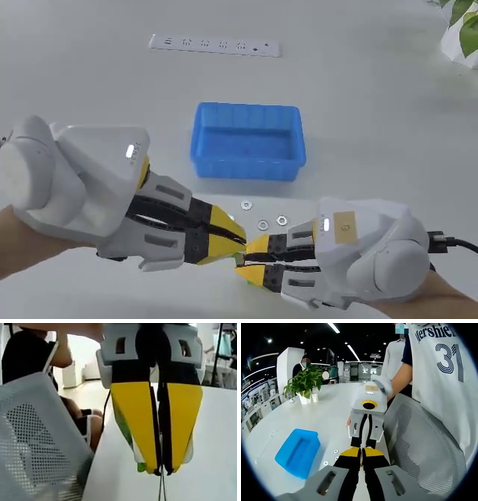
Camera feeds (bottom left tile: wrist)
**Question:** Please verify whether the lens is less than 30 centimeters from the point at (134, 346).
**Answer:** Yes.

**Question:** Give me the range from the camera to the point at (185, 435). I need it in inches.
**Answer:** 3 inches.

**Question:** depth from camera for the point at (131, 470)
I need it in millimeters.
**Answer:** 229 millimeters.

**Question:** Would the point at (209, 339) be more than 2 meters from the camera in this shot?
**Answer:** Yes.

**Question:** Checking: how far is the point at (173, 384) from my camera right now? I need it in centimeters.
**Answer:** 10 centimeters.

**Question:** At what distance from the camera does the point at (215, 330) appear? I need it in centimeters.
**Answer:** 163 centimeters.

